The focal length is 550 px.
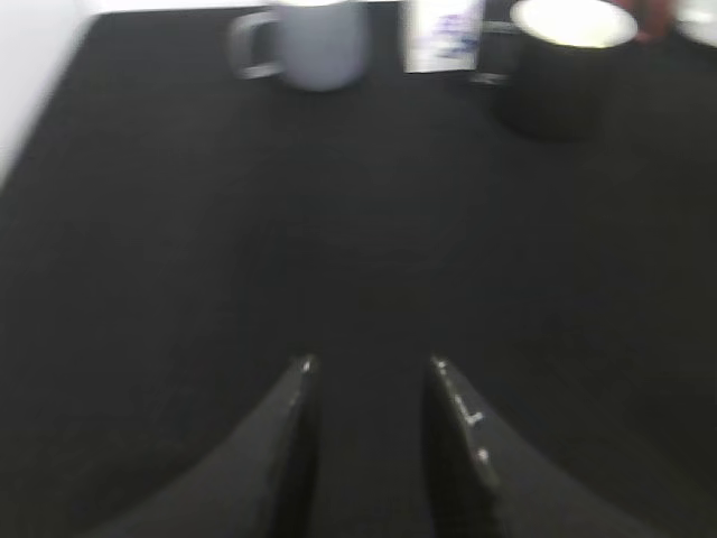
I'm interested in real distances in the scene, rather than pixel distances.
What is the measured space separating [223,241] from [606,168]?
0.303m

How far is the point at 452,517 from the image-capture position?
0.102m

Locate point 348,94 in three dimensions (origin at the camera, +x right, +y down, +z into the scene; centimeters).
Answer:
(-0.9, -14.4, 51.2)

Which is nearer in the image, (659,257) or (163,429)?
(163,429)

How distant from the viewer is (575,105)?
440mm

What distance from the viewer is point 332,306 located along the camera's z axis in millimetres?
352

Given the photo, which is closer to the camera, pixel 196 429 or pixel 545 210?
pixel 196 429

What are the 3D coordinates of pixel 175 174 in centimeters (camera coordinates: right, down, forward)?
(-14.5, -6.0, 43.7)

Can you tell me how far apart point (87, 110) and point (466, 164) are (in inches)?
13.23

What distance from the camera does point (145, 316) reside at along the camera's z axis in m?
0.348

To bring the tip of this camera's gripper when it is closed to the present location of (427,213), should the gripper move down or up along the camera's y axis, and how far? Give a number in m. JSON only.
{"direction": "up", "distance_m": 0.059}

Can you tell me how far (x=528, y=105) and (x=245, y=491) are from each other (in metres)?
0.440

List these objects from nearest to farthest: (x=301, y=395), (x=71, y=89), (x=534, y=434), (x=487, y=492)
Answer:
(x=487, y=492) → (x=301, y=395) → (x=534, y=434) → (x=71, y=89)

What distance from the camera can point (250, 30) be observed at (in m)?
0.487

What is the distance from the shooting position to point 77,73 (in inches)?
21.08

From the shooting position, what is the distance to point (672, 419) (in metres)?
0.303

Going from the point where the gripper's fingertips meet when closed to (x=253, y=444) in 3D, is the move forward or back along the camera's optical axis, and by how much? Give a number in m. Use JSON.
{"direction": "back", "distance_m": 0.033}

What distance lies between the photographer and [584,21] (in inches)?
17.69

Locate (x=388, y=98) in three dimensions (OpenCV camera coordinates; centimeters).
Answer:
(2.7, -14.1, 50.9)

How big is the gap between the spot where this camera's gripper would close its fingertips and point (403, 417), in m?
0.194

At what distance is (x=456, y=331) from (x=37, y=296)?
269 millimetres

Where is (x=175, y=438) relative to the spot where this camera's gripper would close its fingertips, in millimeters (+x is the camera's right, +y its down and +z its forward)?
(-100, 69, 176)

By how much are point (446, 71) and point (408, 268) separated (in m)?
0.256

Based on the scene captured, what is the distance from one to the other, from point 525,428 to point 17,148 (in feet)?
1.482

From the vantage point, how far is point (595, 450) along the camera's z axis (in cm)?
29.2

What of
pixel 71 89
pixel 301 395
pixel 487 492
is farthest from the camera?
pixel 71 89

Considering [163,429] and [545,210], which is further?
[545,210]
